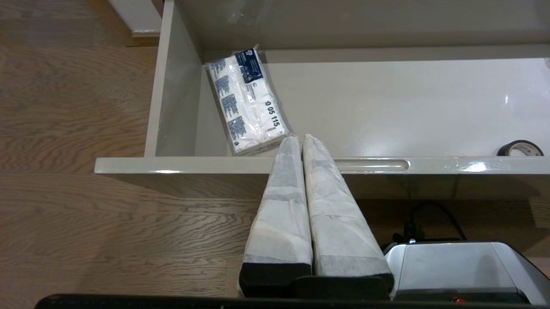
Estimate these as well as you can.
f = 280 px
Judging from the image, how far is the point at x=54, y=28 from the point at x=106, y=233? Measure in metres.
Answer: 0.89 m
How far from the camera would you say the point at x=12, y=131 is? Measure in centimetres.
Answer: 102 cm
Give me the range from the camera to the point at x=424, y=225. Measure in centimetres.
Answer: 85 cm
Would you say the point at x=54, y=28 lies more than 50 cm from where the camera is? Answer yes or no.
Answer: yes
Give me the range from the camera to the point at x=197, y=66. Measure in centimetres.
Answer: 54 cm
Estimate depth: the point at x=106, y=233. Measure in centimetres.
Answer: 89 cm
